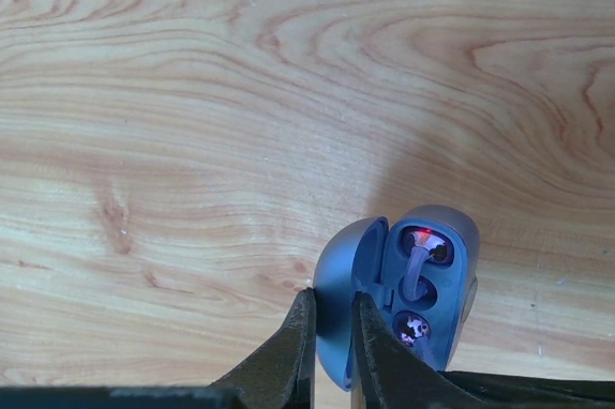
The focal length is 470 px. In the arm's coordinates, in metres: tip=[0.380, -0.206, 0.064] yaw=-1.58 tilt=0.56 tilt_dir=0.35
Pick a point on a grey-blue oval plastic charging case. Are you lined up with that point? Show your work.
Grey-blue oval plastic charging case: pixel (361, 266)
Going straight down, the gripper lands at: (362, 247)
Gap right in the picture ≈ 0.009 m
Gap up in the picture ≈ 0.016 m (as if seen from straight overhead; perspective puts the point's pixel below the landing spot)
Picture right, in the arm's axes = (cos(yaw), sin(yaw)) = (cos(-1.58), sin(-1.58)) = (-0.009, -1.000)
Picture up, in the arm's axes = (-sin(yaw), cos(yaw)) = (1.000, -0.009)
Move = gap right × picture right + gap up × picture up = 0.009 × (-0.009, -1.000) + 0.016 × (1.000, -0.009) = (0.016, -0.009) m
New position = tip + move = (0.380, -0.206) + (0.016, -0.009) = (0.396, -0.215) m
Length of the move = √(0.016² + (-0.009)²) = 0.018 m
Lined up (within 0.02 m)? 0.018 < 0.02, so yes
